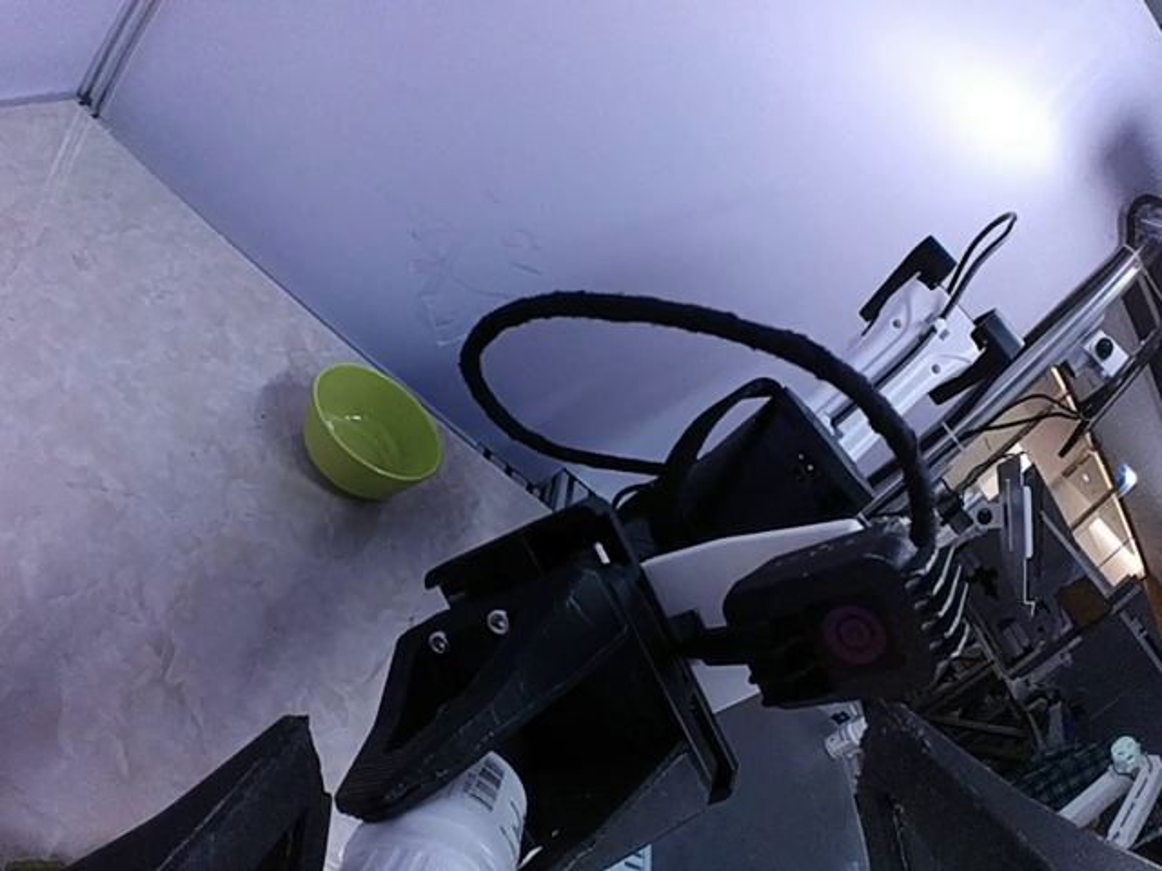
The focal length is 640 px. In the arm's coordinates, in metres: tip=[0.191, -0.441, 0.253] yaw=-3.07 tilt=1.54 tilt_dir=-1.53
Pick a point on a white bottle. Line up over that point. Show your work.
White bottle: pixel (469, 826)
Going straight down, the gripper lands at: (487, 812)
Gap right in the image ~ -0.004 m
Gap up in the image ~ -0.006 m
Image right, in the arm's axes = (cos(yaw), sin(yaw)) = (cos(-3.07), sin(-3.07)) = (-0.997, -0.072)
Image up, in the arm's axes = (-sin(yaw), cos(yaw)) = (0.072, -0.997)
Move = gap right * image right + gap up * image up = -0.004 * (-0.997, -0.072) + (-0.006) * (0.072, -0.997) = (0.004, 0.006) m
Target = tip + move = (0.191, -0.441) + (0.004, 0.006) = (0.195, -0.435) m
Length of the move = sqrt(0.004**2 + 0.006**2) = 0.007 m
Lined up to begin with (within 0.02 m)? 0.007 < 0.02, so yes
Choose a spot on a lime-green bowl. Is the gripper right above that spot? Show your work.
Lime-green bowl: pixel (373, 440)
Going straight down, the gripper lands at: (487, 812)
Gap right in the image ~ -0.025 m
Gap up in the image ~ 0.372 m
Image right, in the arm's axes = (cos(yaw), sin(yaw)) = (cos(-3.07), sin(-3.07)) = (-0.997, -0.072)
Image up, in the arm's axes = (-sin(yaw), cos(yaw)) = (0.072, -0.997)
Move = gap right * image right + gap up * image up = -0.025 * (-0.997, -0.072) + 0.372 * (0.072, -0.997) = (0.052, -0.369) m
Target = tip + move = (0.191, -0.441) + (0.052, -0.369) = (0.243, -0.810) m
Length of the move = sqrt(0.052**2 + (-0.369)**2) = 0.373 m
Lined up (within 0.02 m)? 0.373 >= 0.02, so no
